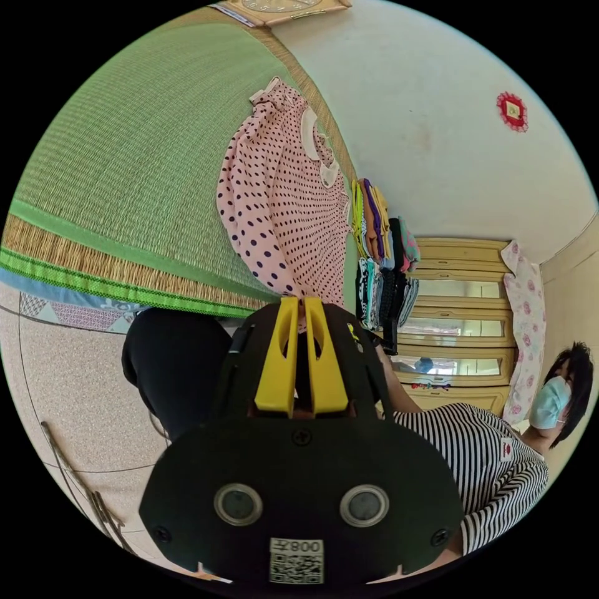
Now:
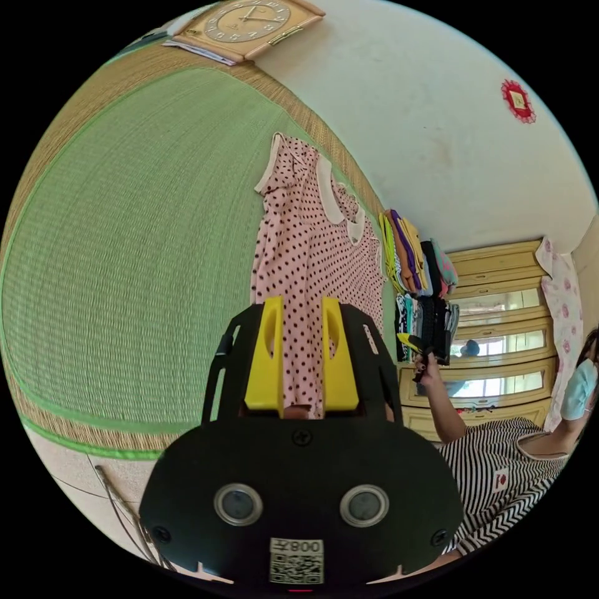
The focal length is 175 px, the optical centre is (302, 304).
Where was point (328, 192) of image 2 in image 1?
[309, 133]
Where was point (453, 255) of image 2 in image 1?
[419, 240]
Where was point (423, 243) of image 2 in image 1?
[391, 219]
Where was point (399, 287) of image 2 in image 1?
[362, 251]
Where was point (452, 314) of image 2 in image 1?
[411, 288]
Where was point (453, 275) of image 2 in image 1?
[416, 252]
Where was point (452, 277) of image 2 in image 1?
[415, 253]
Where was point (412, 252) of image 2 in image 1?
[379, 216]
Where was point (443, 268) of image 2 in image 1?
[407, 244]
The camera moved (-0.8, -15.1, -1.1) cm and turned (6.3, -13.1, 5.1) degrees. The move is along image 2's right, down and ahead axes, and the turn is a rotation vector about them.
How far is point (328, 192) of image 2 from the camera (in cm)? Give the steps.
Same point in image 1: (309, 133)
Lens distortion: too large to triangulate
Depth by eye ≈ 41.9 cm
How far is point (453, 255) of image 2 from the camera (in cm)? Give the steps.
Same point in image 1: (419, 240)
Lens distortion: too large to triangulate
Depth by eye ≈ 123.9 cm
